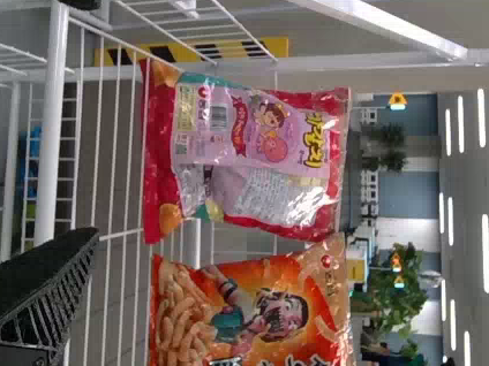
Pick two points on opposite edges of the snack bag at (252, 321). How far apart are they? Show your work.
Actual size ≈ 20.3 cm
Edges: (150, 331), (349, 313)
Size in the image = sqrt((349 - 150)^2 + (331 - 313)^2) = 200 px
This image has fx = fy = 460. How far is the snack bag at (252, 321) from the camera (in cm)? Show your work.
Depth = focal length * actual size / size in the image = 460 * 20.3 / 200 = 46.7 cm
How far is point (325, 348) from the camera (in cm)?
46.6
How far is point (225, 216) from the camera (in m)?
0.458
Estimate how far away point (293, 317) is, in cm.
45.3
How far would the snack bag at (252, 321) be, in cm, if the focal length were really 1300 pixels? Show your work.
Depth = focal length * actual size / size in the image = 1300 * 20.3 / 200 = 131.9 cm
